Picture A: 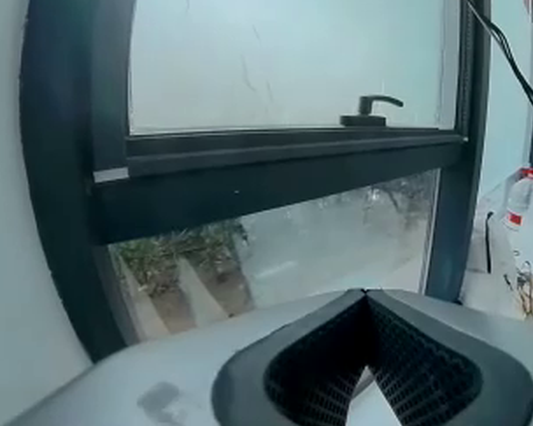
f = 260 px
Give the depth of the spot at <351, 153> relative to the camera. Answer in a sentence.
The depth is 16.2 inches.
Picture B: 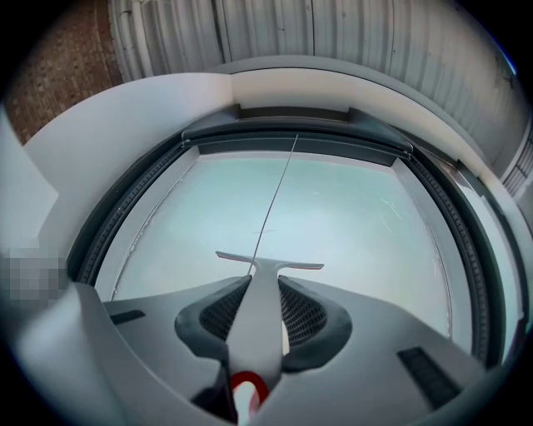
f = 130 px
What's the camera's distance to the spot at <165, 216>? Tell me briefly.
Looks like 10.9 inches.
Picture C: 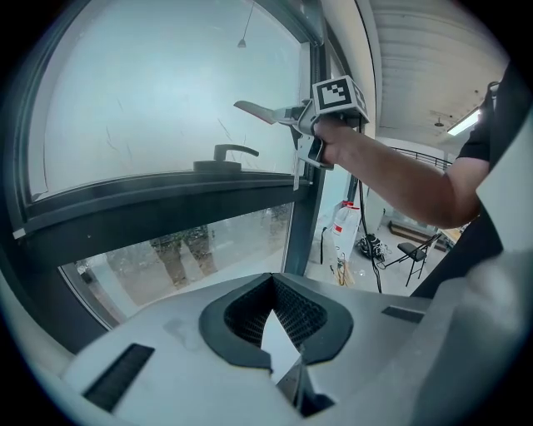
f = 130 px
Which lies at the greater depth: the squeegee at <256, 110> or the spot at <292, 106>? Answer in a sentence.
I think the squeegee at <256, 110>.
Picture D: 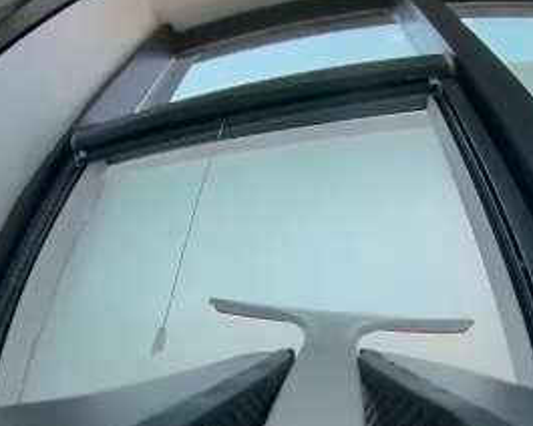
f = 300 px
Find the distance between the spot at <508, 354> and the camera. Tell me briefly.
Depth: 9.9 inches.
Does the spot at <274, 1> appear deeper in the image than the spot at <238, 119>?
Yes.
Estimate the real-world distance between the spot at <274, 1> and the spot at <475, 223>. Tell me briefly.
42.3 inches or so.
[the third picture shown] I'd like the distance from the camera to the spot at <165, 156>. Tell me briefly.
Maybe 7.9 inches.
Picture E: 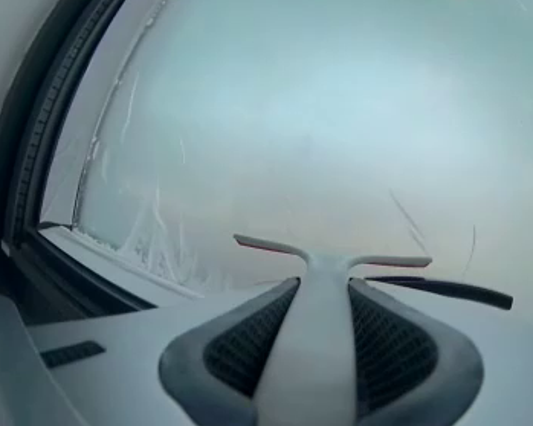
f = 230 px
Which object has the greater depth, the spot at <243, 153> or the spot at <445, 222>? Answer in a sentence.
The spot at <243, 153> is more distant.
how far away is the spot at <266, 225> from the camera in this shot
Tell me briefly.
Roughly 8.4 inches from the viewpoint.
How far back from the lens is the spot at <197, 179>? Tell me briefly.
Looks like 9.4 inches.
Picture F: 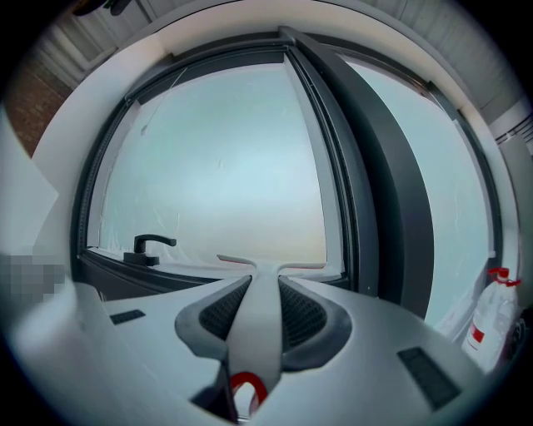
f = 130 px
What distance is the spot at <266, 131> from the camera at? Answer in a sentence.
I'd estimate 10.0 inches.
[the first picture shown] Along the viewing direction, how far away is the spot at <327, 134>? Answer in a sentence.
It's roughly 15.5 inches from the lens.
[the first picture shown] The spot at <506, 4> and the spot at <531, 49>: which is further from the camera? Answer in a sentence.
I'd go with the spot at <531, 49>.
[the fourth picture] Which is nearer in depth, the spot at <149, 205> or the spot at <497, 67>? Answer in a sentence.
That would be the spot at <497, 67>.
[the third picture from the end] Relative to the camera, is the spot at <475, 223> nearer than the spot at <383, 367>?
No.
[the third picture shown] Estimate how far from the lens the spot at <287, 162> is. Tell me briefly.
20.1 inches, roughly.
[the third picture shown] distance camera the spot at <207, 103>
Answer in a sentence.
The camera is 8.7 inches from the spot at <207, 103>.
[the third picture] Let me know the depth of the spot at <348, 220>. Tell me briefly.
Maybe 48.6 inches.
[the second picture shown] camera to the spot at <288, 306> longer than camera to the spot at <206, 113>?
No.
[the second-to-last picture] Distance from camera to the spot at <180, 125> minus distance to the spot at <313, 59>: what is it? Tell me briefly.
Estimated 1.7 inches.
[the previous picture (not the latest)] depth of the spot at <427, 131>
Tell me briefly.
Roughly 6.7 inches.
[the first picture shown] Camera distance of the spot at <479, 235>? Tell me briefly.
Close to 29.3 inches.
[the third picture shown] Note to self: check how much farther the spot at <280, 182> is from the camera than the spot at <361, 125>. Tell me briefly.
8.8 inches behind.
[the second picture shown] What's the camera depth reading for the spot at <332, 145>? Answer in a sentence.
It's roughly 13.6 inches from the lens.
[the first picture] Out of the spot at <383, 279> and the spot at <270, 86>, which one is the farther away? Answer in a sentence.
The spot at <383, 279> is further.
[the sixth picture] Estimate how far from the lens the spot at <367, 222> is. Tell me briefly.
Close to 5.0 inches.
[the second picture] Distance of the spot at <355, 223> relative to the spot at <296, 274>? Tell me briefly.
Best guess: 6.5 inches.
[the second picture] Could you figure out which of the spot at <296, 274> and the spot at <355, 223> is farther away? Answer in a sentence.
The spot at <355, 223> sits farther back.
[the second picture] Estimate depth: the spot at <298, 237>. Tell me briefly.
8.5 inches or so.
